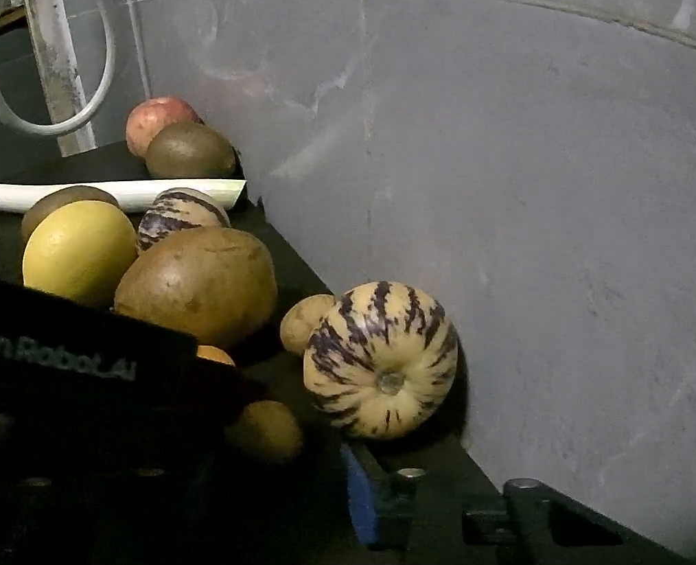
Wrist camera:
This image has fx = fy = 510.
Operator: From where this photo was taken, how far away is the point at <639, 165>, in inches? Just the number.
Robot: 3.5
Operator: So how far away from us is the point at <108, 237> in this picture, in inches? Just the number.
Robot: 8.5
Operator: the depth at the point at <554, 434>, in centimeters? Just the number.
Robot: 13.5
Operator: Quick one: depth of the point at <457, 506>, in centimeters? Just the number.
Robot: 8.4
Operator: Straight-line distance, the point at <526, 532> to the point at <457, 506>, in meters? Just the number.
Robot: 0.015
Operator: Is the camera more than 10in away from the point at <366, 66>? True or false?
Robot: False
